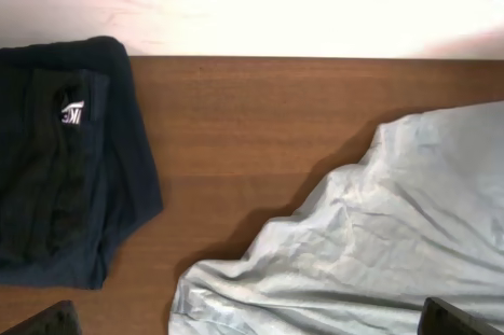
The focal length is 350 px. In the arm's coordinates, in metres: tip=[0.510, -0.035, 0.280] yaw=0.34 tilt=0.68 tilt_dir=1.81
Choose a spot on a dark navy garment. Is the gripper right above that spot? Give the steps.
Dark navy garment: pixel (120, 178)
Where the gripper would land: (229, 284)
Gap right in the image ≈ -0.119 m
Gap up in the image ≈ 0.109 m
Image right, in the arm's axes = (cos(yaw), sin(yaw)) = (cos(0.34), sin(0.34)) = (0.943, 0.333)
Image up, in the arm's axes = (-sin(yaw), cos(yaw)) = (-0.333, 0.943)
Move = gap right * image right + gap up * image up = -0.119 * (0.943, 0.333) + 0.109 * (-0.333, 0.943) = (-0.149, 0.063) m
Goal = tip + move = (0.510, -0.035) + (-0.149, 0.063) = (0.361, 0.028) m
Length of the move = sqrt((-0.149)^2 + 0.063^2) = 0.162 m
Lined up (within 0.02 m)? 0.162 >= 0.02, so no
